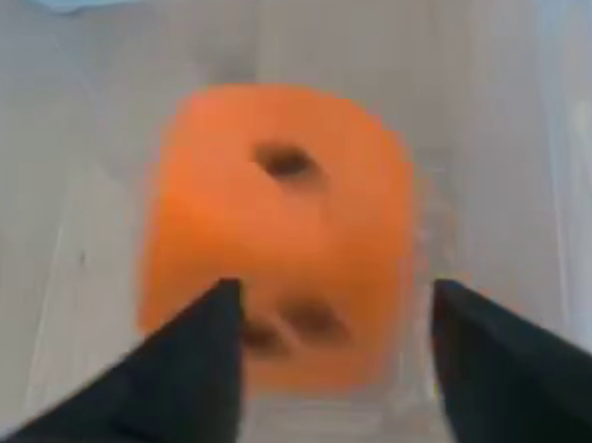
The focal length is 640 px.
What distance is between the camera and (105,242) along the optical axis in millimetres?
329

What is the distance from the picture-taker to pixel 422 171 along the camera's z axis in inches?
12.08

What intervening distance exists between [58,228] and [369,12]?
0.201m

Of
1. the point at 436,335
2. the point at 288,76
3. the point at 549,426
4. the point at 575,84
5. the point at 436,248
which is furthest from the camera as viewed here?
the point at 288,76

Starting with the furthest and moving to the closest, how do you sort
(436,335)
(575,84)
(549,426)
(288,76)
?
(288,76) → (575,84) → (436,335) → (549,426)

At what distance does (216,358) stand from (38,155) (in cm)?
31.2

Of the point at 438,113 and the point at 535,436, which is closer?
the point at 535,436

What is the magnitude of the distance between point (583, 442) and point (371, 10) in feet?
1.018

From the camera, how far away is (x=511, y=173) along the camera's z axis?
29.9 cm

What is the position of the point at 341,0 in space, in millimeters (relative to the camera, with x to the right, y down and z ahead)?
(25, -121, 350)

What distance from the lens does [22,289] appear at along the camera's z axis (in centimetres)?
33.0

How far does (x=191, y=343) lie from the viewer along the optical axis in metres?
0.080

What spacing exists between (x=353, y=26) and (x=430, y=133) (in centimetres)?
7.6

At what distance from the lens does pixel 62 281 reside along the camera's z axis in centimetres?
32.7

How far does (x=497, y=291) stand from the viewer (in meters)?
0.283

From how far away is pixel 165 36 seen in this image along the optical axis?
0.366 meters

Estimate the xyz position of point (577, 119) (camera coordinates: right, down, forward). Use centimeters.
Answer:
(6.5, -2.4, 14.9)

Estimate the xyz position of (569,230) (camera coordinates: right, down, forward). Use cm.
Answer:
(6.0, 0.2, 14.2)

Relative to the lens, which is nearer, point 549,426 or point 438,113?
point 549,426

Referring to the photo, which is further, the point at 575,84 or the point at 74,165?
the point at 74,165

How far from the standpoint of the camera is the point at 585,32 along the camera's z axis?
156 mm

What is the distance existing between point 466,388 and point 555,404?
2.4 cm

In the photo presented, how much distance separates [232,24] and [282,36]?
31 millimetres
